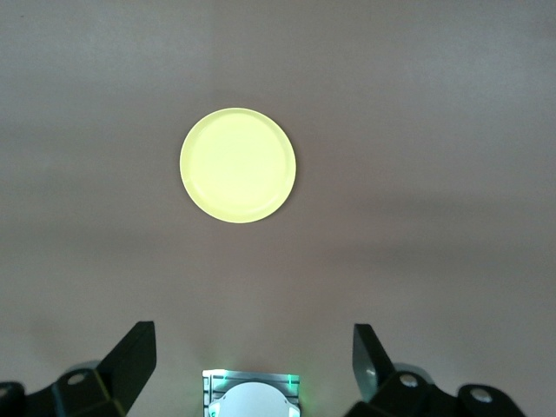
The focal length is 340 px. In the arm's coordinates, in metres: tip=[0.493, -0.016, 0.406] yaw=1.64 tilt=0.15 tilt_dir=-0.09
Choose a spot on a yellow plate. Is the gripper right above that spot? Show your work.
Yellow plate: at (238, 165)
Spot straight below the gripper: (276, 180)
Error right in the picture ≈ -0.062 m
Error up in the picture ≈ 0.025 m
Picture right, in the arm's axes = (cos(yaw), sin(yaw)) = (cos(1.64), sin(1.64)) = (-0.069, 0.998)
Picture up, in the arm's axes = (-sin(yaw), cos(yaw)) = (-0.998, -0.069)
Move = error right · picture right + error up · picture up = -0.062 · (-0.069, 0.998) + 0.025 · (-0.998, -0.069) = (-0.021, -0.064) m
New position = tip + move = (0.493, -0.016) + (-0.021, -0.064) = (0.472, -0.080) m
Length of the move = √((-0.021)² + (-0.064)²) = 0.067 m
Lined up (within 0.02 m)? 0.067 ≥ 0.02, so no
